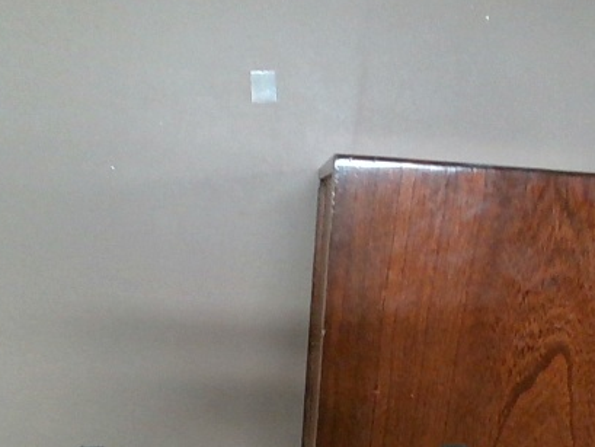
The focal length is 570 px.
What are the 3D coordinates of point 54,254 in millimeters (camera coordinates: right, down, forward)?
(-240, 31, 558)

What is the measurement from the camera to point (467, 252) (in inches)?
13.95

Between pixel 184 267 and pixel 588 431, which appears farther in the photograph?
pixel 184 267

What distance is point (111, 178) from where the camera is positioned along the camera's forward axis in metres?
0.556

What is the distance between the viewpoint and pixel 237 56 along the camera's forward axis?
1.814 feet

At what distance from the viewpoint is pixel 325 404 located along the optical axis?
14.06 inches

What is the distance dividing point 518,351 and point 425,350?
0.062 m

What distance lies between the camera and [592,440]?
0.364 meters

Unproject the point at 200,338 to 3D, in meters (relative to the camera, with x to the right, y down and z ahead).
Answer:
(-0.098, 0.116, 0.565)

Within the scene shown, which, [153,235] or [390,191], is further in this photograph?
[153,235]

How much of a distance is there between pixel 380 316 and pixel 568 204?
13.9 cm

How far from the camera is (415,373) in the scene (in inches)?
14.07

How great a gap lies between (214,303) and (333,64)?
0.262 metres

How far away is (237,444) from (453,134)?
1.257 ft

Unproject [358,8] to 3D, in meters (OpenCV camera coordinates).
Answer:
(0.059, -0.207, 0.553)

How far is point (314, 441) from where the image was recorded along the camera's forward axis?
0.364 meters

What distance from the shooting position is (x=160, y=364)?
566 mm

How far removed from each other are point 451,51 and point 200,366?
400 mm

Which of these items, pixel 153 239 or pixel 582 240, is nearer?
pixel 582 240

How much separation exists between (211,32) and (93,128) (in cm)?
14.6

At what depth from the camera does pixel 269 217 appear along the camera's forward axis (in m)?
0.561
